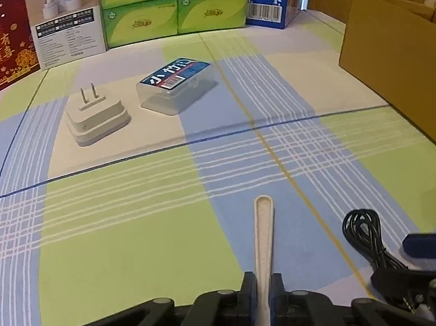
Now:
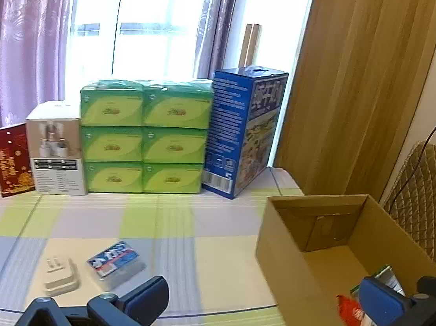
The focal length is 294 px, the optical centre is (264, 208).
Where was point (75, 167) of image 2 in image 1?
[91, 18]
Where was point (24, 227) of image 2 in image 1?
[32, 100]
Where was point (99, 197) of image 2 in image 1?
[123, 49]
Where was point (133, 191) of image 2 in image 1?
[166, 34]
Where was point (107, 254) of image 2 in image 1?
[167, 69]
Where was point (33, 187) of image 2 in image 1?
[36, 65]
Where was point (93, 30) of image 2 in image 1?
out of view
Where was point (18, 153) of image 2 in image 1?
[14, 27]
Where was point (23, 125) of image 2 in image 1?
out of view
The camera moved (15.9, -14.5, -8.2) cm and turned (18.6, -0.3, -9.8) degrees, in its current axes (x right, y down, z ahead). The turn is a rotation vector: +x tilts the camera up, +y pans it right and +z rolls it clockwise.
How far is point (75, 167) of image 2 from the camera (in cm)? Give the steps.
In image 1: (91, 18)
Lens distortion: too large to triangulate
Depth by eye ≈ 51.8 cm
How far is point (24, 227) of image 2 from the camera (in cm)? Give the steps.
In image 1: (32, 100)
Lens distortion: too large to triangulate
Depth by eye ≈ 43.5 cm
